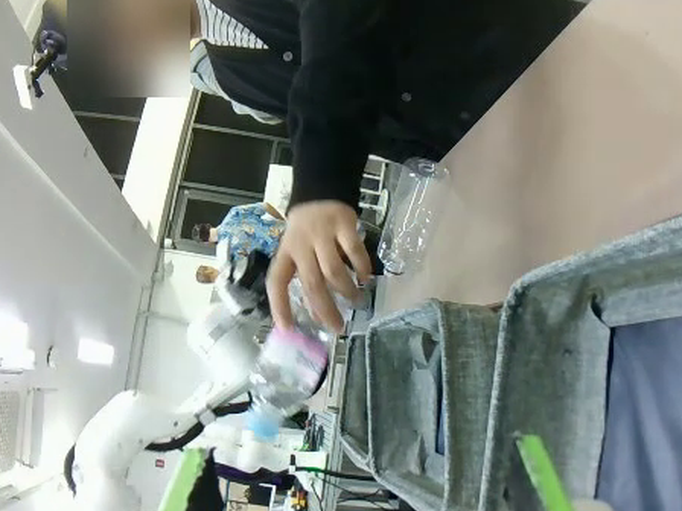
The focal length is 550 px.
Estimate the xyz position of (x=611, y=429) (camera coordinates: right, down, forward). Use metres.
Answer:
(0.208, 0.131, 0.371)

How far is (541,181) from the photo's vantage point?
0.577 meters

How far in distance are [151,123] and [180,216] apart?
1090 millimetres

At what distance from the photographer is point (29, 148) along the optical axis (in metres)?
2.814

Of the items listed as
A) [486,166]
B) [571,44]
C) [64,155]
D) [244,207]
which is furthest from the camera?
[244,207]

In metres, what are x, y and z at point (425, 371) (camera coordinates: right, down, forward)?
(0.121, 0.166, 0.767)

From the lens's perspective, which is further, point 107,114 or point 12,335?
point 107,114

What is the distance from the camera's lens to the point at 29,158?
9.298 feet

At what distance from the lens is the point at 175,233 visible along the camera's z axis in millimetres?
5672

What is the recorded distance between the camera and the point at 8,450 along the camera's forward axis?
8.969 ft

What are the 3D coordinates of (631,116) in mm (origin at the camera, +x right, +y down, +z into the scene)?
(249, -124, 419)

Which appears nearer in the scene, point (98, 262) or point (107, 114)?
point (98, 262)

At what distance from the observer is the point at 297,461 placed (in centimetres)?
245.5

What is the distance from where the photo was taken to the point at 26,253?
2956mm

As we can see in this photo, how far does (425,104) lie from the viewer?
886mm

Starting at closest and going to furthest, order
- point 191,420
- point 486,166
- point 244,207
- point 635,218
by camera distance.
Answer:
point 635,218 < point 486,166 < point 191,420 < point 244,207

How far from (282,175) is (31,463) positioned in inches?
138.00

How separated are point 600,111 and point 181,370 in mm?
5414

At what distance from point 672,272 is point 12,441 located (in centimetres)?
352.0

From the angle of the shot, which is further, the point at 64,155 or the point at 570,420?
the point at 64,155

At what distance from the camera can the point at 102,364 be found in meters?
4.446

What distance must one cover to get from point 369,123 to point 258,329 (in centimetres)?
57.8

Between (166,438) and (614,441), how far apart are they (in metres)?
0.852
